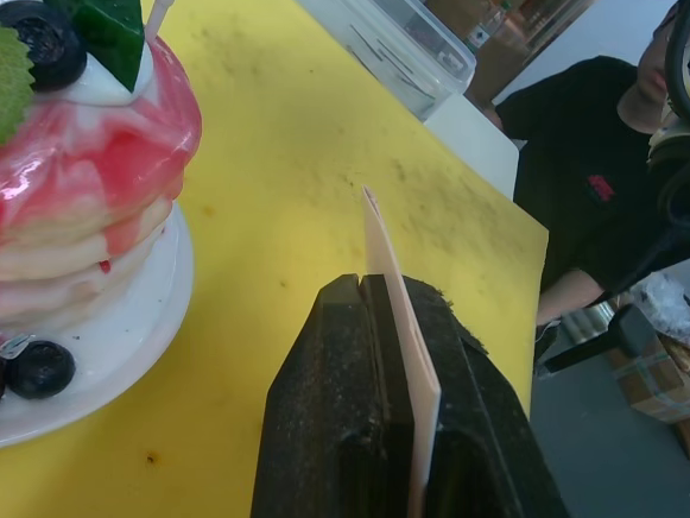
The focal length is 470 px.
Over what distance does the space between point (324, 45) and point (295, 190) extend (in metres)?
0.16

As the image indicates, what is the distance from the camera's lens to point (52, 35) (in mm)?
68

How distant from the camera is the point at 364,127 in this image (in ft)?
0.94

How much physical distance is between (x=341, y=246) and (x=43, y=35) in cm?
14.7

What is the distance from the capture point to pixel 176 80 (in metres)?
0.10

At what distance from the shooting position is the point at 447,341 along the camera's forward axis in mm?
65

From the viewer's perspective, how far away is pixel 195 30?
0.758ft

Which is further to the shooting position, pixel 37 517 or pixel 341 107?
pixel 341 107

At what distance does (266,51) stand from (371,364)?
24.8cm

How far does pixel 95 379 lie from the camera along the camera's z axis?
4.17 inches

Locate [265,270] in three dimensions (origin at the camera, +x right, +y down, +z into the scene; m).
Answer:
(-0.029, 0.004, 0.168)

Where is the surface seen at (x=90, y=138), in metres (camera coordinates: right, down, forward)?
(-0.045, -0.021, 0.080)

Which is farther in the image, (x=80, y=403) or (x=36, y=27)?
(x=80, y=403)

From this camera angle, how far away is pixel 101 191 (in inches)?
3.22

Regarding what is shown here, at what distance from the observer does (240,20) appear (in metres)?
0.27

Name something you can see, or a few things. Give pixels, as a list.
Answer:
- clear tray [369, 31]

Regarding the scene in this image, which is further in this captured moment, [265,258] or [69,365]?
[265,258]

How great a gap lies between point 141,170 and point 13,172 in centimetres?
2.3
